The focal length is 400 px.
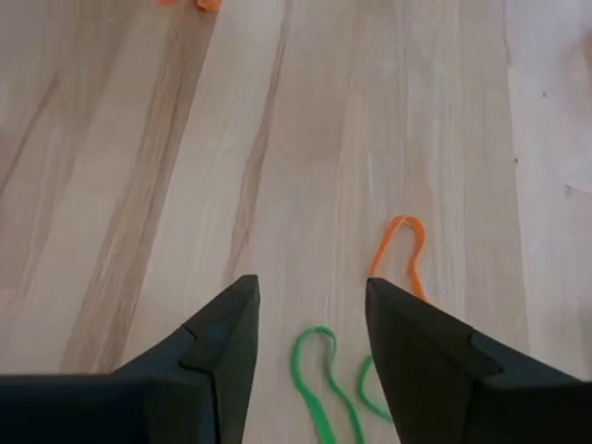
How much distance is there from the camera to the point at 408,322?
79 millimetres

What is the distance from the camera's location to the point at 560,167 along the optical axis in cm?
31.9

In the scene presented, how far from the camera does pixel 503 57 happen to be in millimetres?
340

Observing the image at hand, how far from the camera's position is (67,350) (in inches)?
6.58

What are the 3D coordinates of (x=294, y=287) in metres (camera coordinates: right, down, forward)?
(-0.001, 0.035, 0.212)

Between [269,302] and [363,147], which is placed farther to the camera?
[363,147]

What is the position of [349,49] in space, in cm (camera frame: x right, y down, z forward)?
(3.7, -12.1, 28.2)

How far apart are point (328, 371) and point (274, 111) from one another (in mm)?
152

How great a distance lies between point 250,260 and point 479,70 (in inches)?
9.75

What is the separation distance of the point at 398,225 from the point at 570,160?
7.16 inches

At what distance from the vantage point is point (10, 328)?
16.2cm

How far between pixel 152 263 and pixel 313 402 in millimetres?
105

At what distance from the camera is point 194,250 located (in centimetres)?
20.0

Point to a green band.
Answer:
[323,369]

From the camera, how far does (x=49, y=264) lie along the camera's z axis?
17.5cm

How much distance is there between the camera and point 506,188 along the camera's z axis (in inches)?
11.46

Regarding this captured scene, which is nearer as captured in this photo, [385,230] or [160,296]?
[160,296]

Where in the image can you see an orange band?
(405,252)

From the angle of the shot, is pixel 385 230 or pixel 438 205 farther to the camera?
pixel 438 205
